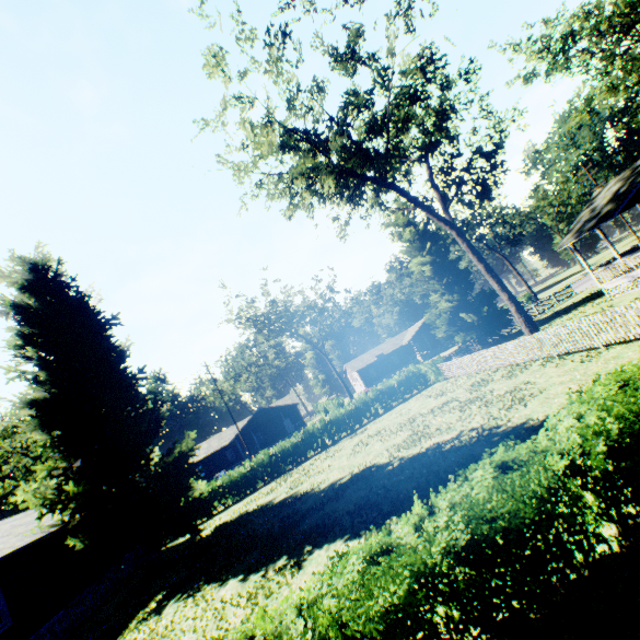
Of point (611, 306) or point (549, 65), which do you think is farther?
point (549, 65)

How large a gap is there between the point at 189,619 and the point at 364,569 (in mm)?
9365

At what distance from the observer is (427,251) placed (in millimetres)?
31944

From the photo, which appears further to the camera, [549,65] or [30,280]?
[549,65]

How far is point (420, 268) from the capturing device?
1295 inches

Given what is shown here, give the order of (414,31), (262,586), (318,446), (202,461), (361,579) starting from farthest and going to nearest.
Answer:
(202,461) > (318,446) > (414,31) > (262,586) > (361,579)

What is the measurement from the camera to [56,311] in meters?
20.7

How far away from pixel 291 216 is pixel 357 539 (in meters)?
24.0

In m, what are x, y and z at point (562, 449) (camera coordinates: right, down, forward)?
(3.36, 1.78, 4.72)

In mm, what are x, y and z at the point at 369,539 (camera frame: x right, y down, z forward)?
(675, 2994, 4699)

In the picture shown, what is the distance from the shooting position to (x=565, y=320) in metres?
24.1

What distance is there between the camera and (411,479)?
11285mm

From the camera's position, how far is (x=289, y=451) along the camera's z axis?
91.5ft

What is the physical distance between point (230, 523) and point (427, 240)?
91.0 ft

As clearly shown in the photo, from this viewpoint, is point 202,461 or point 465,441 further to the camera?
point 202,461

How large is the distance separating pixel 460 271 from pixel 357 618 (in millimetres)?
31266

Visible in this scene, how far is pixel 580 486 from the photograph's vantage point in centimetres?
466

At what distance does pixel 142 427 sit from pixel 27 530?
6.75 m

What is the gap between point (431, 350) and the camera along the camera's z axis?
6042 centimetres

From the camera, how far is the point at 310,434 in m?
28.4

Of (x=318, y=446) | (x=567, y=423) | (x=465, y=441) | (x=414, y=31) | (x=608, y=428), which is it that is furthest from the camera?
(x=318, y=446)

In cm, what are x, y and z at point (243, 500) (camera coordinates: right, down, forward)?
(-553, 1312, 2536)

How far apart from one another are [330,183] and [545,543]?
18.0 m
